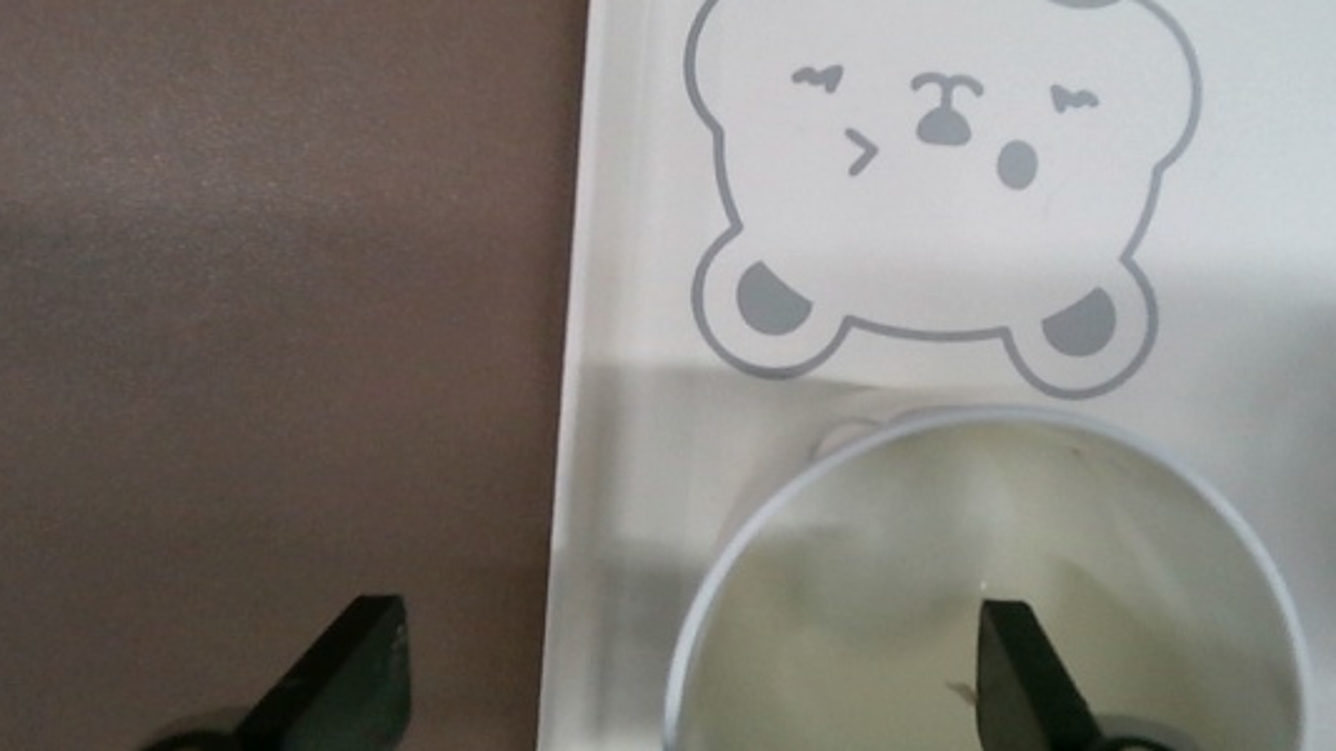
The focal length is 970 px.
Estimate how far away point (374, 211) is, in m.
0.19
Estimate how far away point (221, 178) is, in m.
0.19
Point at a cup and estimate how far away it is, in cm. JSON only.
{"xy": [821, 739], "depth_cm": 18.2}
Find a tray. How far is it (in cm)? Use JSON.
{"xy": [1154, 148], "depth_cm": 19.5}
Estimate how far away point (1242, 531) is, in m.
0.17
